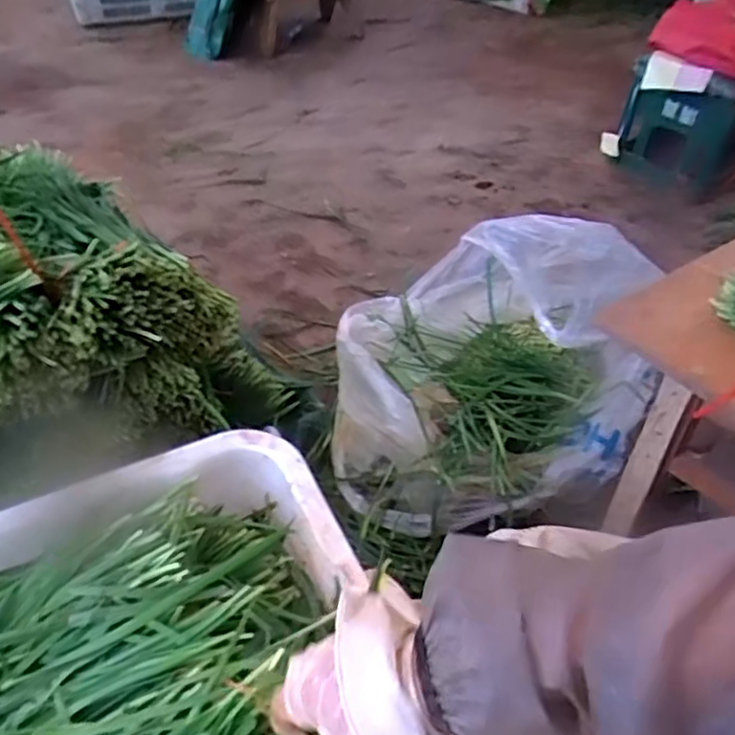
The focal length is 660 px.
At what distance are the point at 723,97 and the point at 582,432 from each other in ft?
3.815

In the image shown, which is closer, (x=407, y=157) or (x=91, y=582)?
(x=91, y=582)

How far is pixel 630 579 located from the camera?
31.0 cm

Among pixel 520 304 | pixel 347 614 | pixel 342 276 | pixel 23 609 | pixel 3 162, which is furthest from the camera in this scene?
pixel 342 276

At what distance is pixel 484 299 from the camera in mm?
1138

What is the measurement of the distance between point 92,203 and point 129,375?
279 millimetres

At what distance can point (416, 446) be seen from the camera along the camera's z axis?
0.901 m

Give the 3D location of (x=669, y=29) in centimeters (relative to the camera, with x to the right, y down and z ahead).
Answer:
(78.5, -88.0, 170.5)

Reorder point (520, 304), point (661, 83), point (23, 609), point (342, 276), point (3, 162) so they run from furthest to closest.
point (661, 83) > point (342, 276) > point (520, 304) > point (3, 162) > point (23, 609)

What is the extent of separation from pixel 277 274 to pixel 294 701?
108.8cm

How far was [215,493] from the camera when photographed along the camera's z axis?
663mm

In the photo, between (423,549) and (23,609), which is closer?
(23,609)

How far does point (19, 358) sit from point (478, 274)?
72.6cm

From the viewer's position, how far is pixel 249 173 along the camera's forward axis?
5.654 feet

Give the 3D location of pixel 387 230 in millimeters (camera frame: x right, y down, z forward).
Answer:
(45, -313, 1494)

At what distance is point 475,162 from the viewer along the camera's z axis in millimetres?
1780

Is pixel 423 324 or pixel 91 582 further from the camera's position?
pixel 423 324

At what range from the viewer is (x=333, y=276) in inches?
54.71

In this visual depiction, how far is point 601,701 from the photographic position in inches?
11.72

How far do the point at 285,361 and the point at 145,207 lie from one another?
23.16 inches

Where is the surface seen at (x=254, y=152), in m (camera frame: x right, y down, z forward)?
(-0.295, -0.558, 1.703)

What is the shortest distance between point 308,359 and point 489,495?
0.463 metres

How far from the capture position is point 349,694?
1.156 ft
